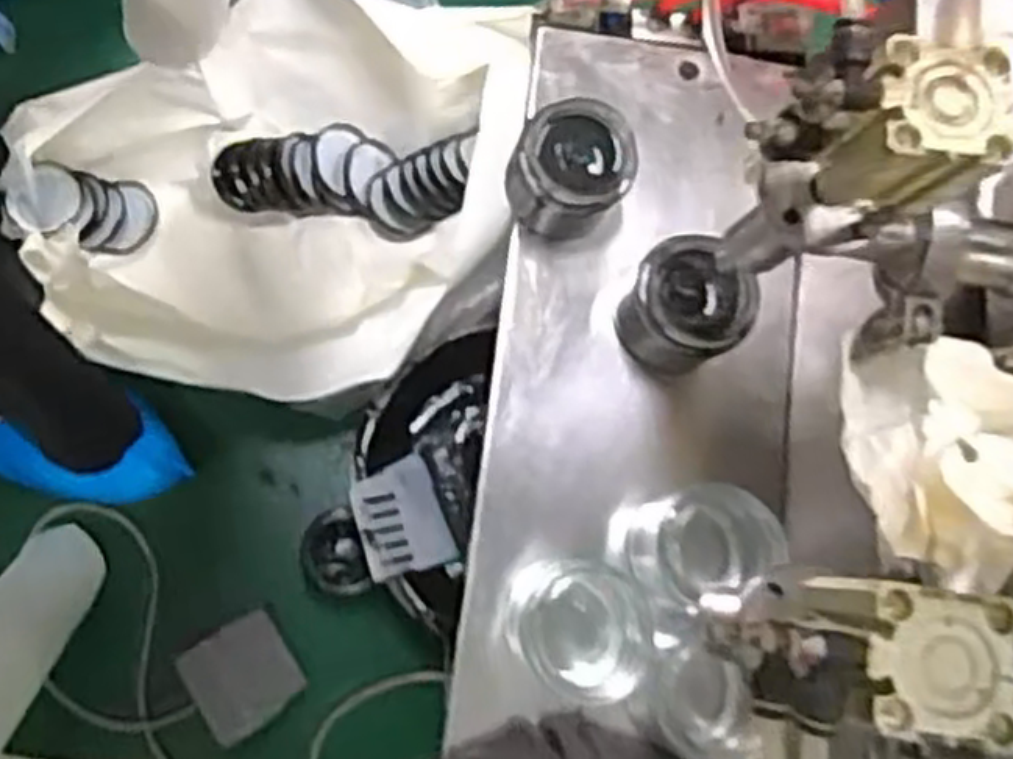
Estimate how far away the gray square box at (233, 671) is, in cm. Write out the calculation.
Endpoints: (194, 707), (291, 650)
Real size ≈ 8.8 cm
Size in pixels = √((291 − 194)² + (707 − 650)²) = 113 px
Focal length ≈ 1110 px
Depth = focal length × real size ÷ size in pixels = 1110 × 8.8 ÷ 113 = 86.4 cm
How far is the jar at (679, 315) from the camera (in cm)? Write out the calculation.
Endpoints: (616, 309), (759, 308)
Real size ≈ 8.0 cm
Size in pixels = √((759 − 616)² + (309 − 308)²) = 143 px
Depth = focal length × real size ÷ size in pixels = 1110 × 8.0 ÷ 143 = 62.1 cm
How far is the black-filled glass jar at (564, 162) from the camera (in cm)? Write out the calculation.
Endpoints: (571, 99), (571, 241)
Real size ≈ 8.3 cm
Size in pixels = 241 − 99 = 142 px
Depth = focal length × real size ÷ size in pixels = 1110 × 8.3 ÷ 142 = 64.9 cm
